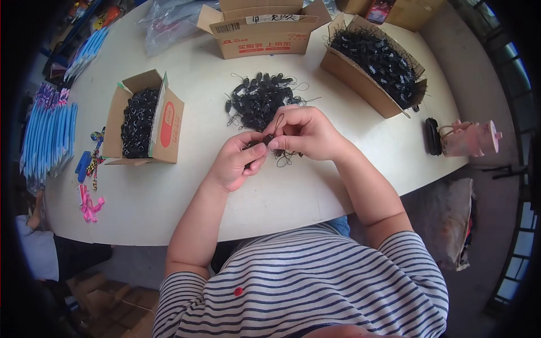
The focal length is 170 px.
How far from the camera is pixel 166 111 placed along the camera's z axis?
10.74 inches

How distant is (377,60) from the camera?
0.25 m

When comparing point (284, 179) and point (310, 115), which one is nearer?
point (310, 115)

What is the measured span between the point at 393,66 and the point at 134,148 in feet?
1.71

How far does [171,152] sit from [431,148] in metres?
0.65

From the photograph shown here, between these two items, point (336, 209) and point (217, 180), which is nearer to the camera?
point (217, 180)

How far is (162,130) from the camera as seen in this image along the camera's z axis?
267mm

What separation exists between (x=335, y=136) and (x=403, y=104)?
0.663 feet

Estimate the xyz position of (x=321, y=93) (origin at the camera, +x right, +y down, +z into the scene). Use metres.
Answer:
(0.097, -0.173, 0.352)

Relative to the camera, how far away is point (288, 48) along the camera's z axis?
0.33 m

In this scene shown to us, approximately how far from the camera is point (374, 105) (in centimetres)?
34.6

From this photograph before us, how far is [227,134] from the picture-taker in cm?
34.7

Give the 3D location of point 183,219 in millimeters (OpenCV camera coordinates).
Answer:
(-172, 89, 275)

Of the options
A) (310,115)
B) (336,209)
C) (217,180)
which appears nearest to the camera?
(310,115)

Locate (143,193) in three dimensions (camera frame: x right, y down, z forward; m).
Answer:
(-0.330, 0.057, 0.332)

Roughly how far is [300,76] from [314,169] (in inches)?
8.34

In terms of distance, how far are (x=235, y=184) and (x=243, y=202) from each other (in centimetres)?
6.4

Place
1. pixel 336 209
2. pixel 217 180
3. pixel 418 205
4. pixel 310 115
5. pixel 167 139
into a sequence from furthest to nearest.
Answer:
1. pixel 418 205
2. pixel 336 209
3. pixel 167 139
4. pixel 217 180
5. pixel 310 115

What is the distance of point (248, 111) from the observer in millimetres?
339

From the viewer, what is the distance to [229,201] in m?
0.34

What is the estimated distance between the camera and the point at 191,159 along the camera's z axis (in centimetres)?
34.3

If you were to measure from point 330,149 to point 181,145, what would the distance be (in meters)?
0.31

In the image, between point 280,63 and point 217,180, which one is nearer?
point 217,180
